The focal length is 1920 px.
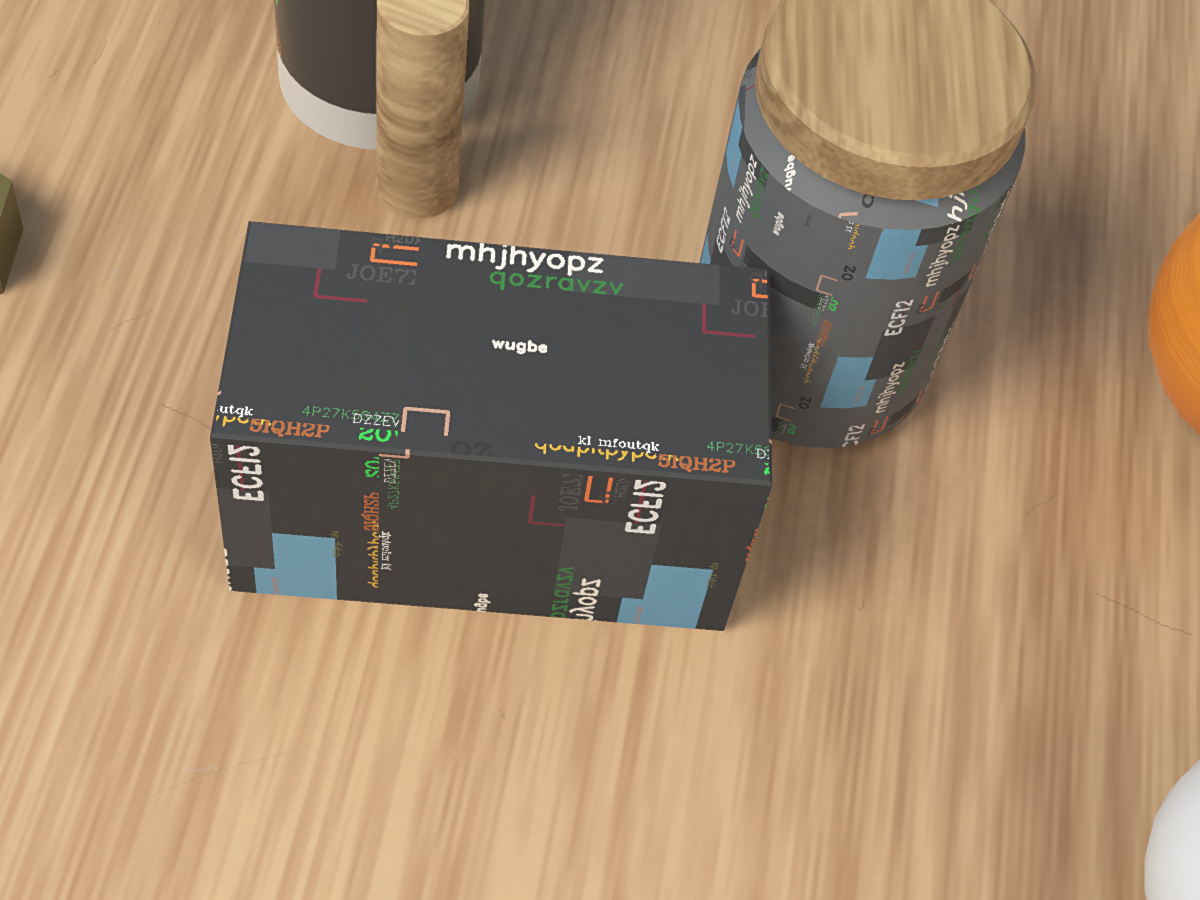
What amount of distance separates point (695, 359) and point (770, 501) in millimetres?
77

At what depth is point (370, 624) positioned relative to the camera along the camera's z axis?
0.47 m

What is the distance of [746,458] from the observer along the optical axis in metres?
0.42

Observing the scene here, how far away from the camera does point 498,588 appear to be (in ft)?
1.52

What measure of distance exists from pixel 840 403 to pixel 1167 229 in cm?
14.2

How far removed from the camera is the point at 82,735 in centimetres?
44.6

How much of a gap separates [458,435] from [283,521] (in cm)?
5.1

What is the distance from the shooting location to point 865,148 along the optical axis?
1.360ft

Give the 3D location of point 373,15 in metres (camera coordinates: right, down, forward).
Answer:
(-0.060, -0.115, 0.507)

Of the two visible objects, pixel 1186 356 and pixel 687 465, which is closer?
pixel 687 465

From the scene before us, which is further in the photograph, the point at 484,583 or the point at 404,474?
the point at 484,583

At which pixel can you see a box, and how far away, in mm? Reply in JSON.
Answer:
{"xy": [492, 427], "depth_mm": 420}

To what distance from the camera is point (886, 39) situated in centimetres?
43.2

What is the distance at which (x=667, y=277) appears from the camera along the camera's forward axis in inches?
17.60

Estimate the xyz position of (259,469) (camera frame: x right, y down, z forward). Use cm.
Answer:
(-7.5, 0.4, 42.2)

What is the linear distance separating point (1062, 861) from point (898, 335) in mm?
131

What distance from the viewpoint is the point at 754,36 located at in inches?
23.27

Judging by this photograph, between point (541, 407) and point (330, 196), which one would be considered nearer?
point (541, 407)
